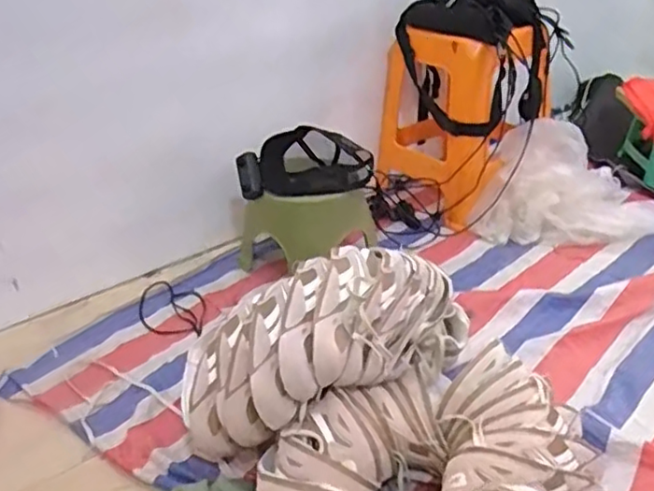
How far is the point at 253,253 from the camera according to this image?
1667 millimetres

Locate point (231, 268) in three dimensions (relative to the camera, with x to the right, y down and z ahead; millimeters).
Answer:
(-248, 61, 1654)

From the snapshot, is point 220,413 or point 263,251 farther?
point 263,251

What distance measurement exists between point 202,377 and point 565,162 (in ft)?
3.579

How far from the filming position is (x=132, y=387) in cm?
127.8

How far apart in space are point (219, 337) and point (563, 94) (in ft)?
4.992

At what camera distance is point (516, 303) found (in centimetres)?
138.5

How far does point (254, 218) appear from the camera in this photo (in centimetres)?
154.1

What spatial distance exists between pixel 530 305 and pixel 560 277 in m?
0.192

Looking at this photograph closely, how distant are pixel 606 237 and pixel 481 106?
17.64 inches

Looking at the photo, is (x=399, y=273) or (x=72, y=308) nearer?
(x=399, y=273)

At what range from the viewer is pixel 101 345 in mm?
1436

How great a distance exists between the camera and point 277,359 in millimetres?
898

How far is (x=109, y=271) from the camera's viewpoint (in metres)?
1.887

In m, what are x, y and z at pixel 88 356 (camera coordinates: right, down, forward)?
(-0.535, 0.249, 1.427)

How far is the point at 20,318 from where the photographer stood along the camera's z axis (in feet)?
5.431

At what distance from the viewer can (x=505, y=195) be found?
1619mm

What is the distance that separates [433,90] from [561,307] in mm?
828

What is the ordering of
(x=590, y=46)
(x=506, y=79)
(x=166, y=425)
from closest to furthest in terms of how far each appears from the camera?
(x=166, y=425) → (x=506, y=79) → (x=590, y=46)

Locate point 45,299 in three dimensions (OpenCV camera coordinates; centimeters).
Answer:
(-75.4, 14.5, 170.3)

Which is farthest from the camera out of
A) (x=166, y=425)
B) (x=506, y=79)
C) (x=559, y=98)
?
(x=559, y=98)

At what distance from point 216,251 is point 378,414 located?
90.4 centimetres

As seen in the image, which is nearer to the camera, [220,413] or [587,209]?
[220,413]
